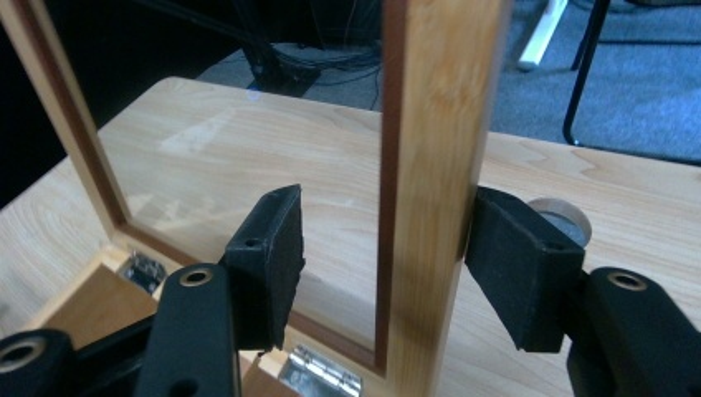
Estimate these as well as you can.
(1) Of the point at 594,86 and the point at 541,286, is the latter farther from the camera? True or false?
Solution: False.
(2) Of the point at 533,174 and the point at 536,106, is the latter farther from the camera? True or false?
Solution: True.
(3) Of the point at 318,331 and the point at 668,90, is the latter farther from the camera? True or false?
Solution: True.
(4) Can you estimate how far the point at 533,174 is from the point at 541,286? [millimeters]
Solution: approx 249 millimetres
